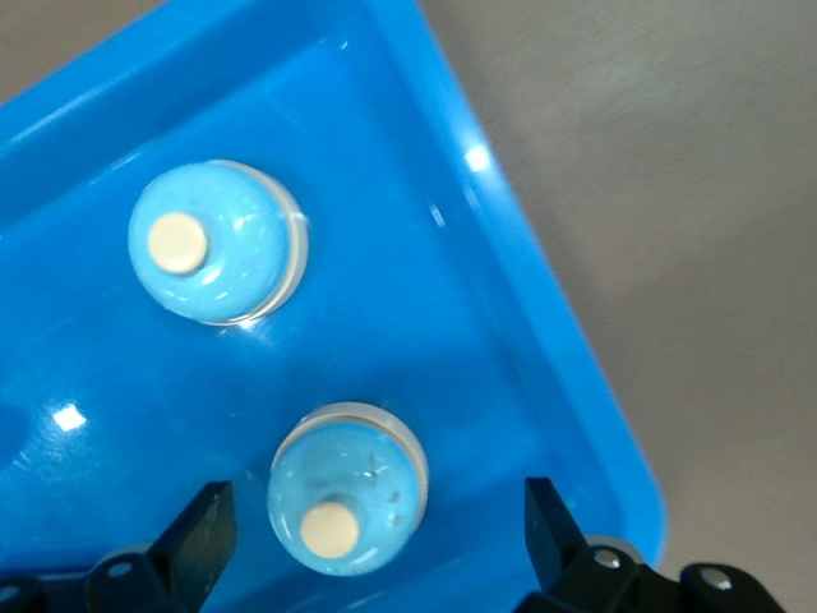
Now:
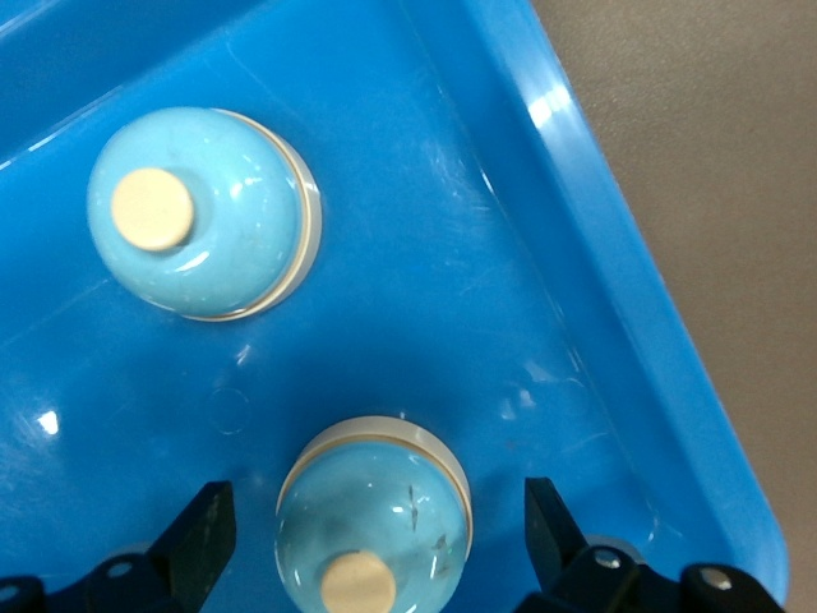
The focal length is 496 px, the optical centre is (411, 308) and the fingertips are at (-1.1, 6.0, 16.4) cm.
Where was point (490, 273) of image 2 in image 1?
[441, 289]
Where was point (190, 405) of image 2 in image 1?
[203, 393]
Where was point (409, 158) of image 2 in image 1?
[378, 198]
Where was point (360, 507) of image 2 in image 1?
[333, 471]
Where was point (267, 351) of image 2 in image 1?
[265, 349]
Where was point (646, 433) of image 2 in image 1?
[559, 416]
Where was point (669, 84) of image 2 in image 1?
[581, 140]
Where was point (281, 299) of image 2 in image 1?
[276, 307]
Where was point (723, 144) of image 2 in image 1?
[624, 187]
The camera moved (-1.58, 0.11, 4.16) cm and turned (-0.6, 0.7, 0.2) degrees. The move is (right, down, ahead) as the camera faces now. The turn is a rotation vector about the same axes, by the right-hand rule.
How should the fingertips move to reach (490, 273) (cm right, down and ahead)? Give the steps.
In image 1: (441, 289)
Lens distortion: small
Without the rotation = (441, 289) rotated by (0.6, -0.7, -0.2) degrees = (435, 284)
Shift in x = 435 − 490 = -55 px
Pixels from centre = 435 − 411 = 24 px
Depth = (focal length × move right − pixels from centre × move ahead) / shift = (496 × (-1.58) − 24 × 4.16) / (-55) = (-783.68 − 99.84) / (-55) = -883.52 / (-55) = 16.1 cm
Right of the camera = (x − centre x) × depth / focal length = (490 − 411) × 16.1 / 496 = 2.6 cm
Down from the camera = (y − centre y) × depth / focal length = (273 − 308) × 16.1 / 496 = -1.1 cm
Offset = (right, down, depth) − fingertips = (2.6, -1.1, 16.1) − (-1.1, 6.0, 16.4) = (3.7, -7.1, -0.3) cm
Between the fingers? no
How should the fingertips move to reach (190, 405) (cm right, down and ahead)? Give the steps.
In image 1: (203, 393)
Lens distortion: small
Without the rotation = (203, 393) rotated by (0.6, -0.7, -0.2) degrees = (197, 389)
Shift in y = 389 − 405 = -16 px
Pixels from centre = 389 − 308 = 81 px
Depth = (focal length × move down − pixels from centre × move ahead) / shift = (496 × 0.11 − 81 × 4.16) / (-16) = (54.56 − 336.96) / (-16) = -282.4 / (-16) = 17.6 cm
Right of the camera = (x − centre x) × depth / focal length = (190 − 411) × 17.6 / 496 = -7.8 cm
Down from the camera = (y − centre y) × depth / focal length = (405 − 308) × 17.6 / 496 = 3.4 cm
Offset = (right, down, depth) − fingertips = (-7.8, 3.4, 17.6) − (-1.1, 6.0, 16.4) = (-6.7, -2.6, 1.2) cm
Between the fingers? no
